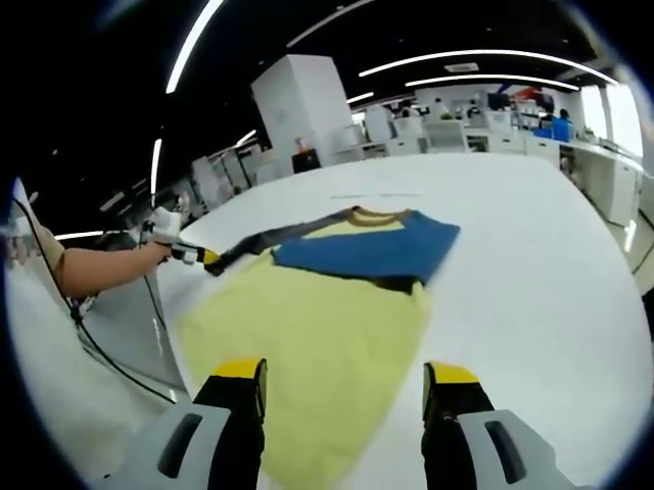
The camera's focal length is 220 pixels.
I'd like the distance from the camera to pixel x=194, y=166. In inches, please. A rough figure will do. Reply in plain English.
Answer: From the viewpoint of this photo, pixel x=194, y=166 is 161 inches away.
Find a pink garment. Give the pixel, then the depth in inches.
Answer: I can't answer that: there isn't a pink garment in the photo.
